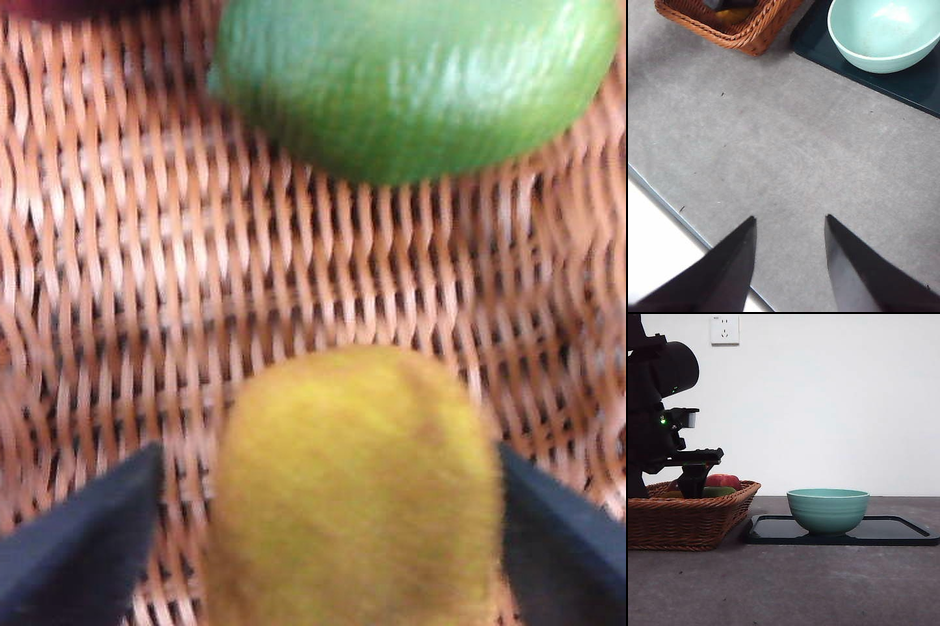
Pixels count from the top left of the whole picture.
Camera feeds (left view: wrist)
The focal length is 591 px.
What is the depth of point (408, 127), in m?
0.113
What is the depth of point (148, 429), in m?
0.143
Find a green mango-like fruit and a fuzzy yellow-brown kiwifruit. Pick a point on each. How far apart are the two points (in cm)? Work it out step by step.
Green mango-like fruit: at (417, 80), depth ≈ 10.7 cm
Fuzzy yellow-brown kiwifruit: at (354, 483), depth ≈ 9.4 cm
Difference across the image ≈ 7.0 cm
Depth difference = 10.7 - 9.4 = 1.3 cm
Distance = √(difference across the image² + depth difference²) = √(7.0² + 1.3²) = 7.1 cm
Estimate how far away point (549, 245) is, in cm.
15.1
